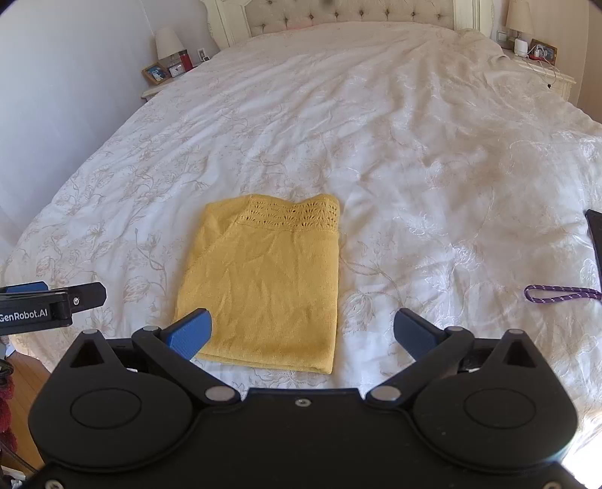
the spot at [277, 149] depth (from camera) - 540mm.
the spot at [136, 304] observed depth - 355mm.
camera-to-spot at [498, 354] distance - 63mm.
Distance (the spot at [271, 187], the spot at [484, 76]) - 800mm.
